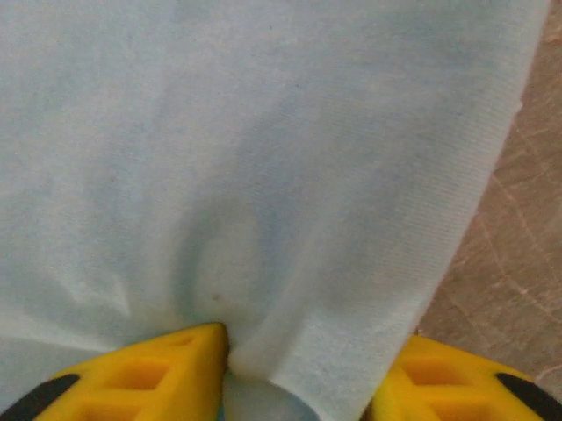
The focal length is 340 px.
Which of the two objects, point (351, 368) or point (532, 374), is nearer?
point (351, 368)

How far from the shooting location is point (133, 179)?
89mm

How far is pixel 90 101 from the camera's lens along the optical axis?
0.088 metres

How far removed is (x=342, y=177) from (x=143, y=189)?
51 millimetres

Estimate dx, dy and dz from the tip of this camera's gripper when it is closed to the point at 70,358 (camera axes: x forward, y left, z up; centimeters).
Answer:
(0.1, 6.0, -0.7)

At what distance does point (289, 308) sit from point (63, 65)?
84mm

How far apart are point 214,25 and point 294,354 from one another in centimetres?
8.0

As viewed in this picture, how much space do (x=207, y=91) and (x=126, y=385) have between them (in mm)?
69

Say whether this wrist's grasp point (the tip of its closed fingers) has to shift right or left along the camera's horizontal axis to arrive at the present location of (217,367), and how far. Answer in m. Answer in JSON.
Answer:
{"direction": "left", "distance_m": 0.017}

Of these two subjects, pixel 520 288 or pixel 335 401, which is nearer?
pixel 335 401

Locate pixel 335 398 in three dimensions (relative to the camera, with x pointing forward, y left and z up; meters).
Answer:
(0.067, -0.010, -0.038)

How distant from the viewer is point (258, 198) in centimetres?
8.5

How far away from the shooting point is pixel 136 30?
86 millimetres

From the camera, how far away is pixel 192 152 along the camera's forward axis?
8.6cm

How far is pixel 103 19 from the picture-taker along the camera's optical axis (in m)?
0.086

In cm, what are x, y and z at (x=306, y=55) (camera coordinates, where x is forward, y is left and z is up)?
(8.0, -0.5, 3.6)

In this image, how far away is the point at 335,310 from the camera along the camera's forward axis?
0.227 ft

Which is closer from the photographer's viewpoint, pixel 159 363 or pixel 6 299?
pixel 159 363

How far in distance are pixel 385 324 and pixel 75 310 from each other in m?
0.080

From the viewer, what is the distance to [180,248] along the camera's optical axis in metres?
0.087

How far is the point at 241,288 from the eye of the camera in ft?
0.281

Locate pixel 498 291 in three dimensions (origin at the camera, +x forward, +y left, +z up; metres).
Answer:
(0.090, -0.056, -0.022)

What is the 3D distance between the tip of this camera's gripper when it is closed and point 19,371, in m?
0.075

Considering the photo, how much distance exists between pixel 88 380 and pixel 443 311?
0.274ft
